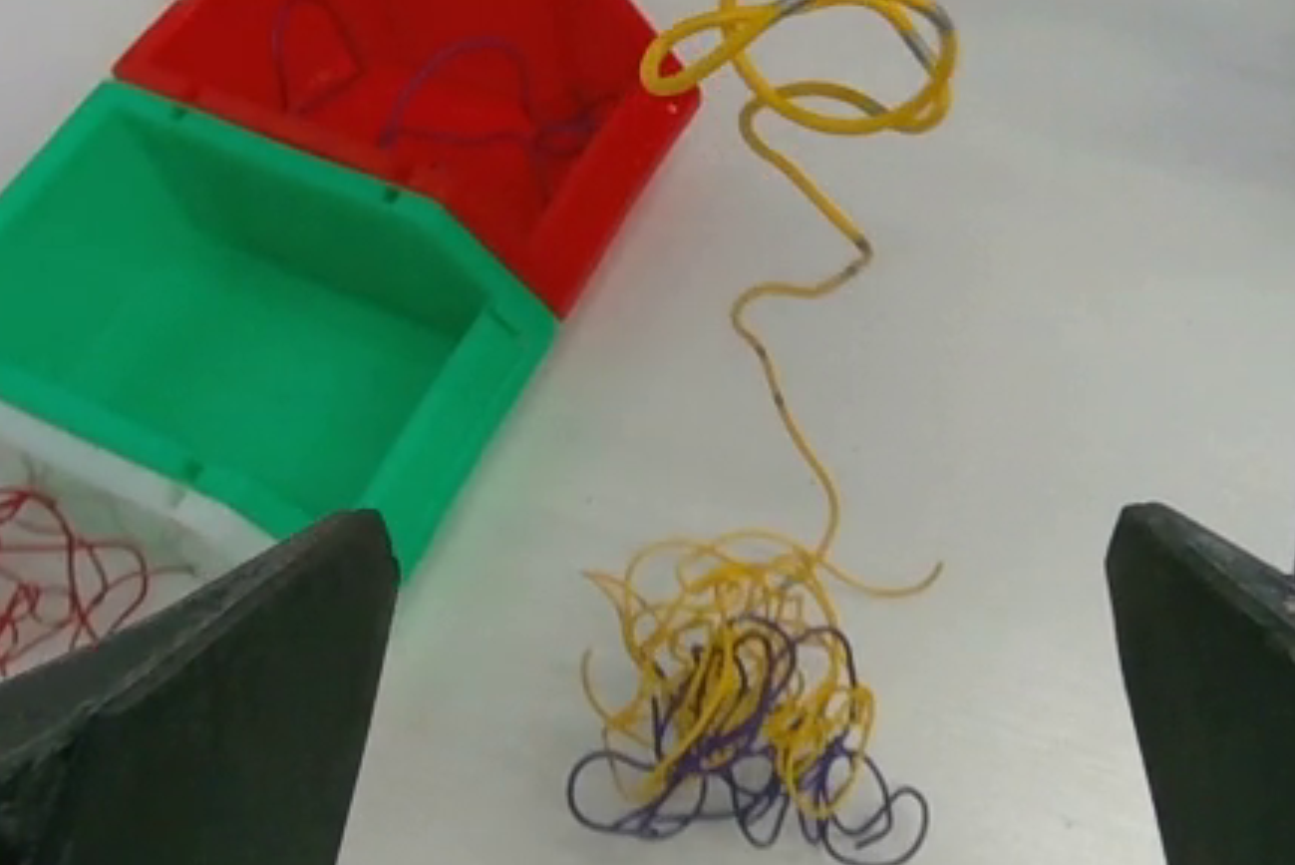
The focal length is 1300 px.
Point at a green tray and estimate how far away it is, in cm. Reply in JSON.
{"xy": [201, 297], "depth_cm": 50.6}
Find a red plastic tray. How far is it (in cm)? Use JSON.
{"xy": [405, 43], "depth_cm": 55.5}
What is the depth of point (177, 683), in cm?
9.4
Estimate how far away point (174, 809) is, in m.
0.093
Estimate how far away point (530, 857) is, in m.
0.406
